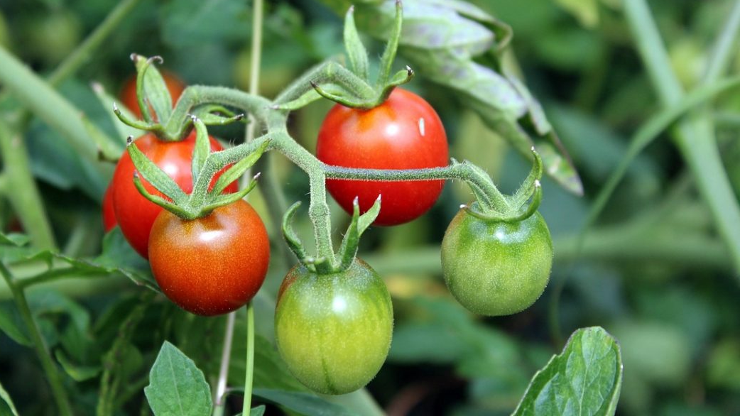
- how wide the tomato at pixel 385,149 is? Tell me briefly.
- About 3.1 cm, judging by the image.
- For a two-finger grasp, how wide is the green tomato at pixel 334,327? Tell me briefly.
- 2.4 cm, roughly.
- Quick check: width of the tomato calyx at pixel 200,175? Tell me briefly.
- Somewhere near 2.8 cm.
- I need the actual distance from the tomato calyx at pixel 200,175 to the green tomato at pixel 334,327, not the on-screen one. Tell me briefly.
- Around 4.1 cm.
